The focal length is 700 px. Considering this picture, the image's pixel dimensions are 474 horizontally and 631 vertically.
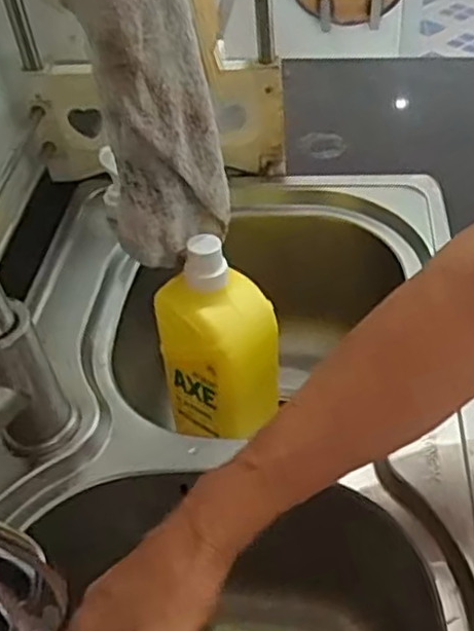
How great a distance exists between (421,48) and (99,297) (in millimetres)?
2326

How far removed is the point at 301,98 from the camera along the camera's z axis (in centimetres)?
82.0

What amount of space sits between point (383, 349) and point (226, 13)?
141.8cm

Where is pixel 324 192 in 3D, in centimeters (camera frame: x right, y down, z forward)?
(9.1, -12.5, 71.0)

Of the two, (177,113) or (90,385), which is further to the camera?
(90,385)

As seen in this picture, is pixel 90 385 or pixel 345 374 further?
pixel 90 385

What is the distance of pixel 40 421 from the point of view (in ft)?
1.628

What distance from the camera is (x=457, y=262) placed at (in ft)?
1.222

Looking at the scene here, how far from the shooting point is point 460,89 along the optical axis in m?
0.828

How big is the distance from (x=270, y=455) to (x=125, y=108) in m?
0.236

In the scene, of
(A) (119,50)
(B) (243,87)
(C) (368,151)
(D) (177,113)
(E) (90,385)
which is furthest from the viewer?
(C) (368,151)

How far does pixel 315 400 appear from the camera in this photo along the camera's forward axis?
378mm

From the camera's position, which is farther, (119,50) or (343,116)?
(343,116)

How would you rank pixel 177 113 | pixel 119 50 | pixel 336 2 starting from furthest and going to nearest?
pixel 336 2
pixel 177 113
pixel 119 50

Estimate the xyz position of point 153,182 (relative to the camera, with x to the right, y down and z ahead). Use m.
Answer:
(-0.056, -0.093, 0.497)

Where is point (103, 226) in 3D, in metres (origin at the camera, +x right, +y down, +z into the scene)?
(-0.136, -0.092, 0.744)

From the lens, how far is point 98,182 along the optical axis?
0.746 meters

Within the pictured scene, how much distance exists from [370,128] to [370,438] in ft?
1.624

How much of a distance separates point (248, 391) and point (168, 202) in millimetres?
178

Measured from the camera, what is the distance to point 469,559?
0.423 metres

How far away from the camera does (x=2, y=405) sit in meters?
0.455

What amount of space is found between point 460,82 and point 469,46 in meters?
2.060

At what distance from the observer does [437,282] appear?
0.376 metres
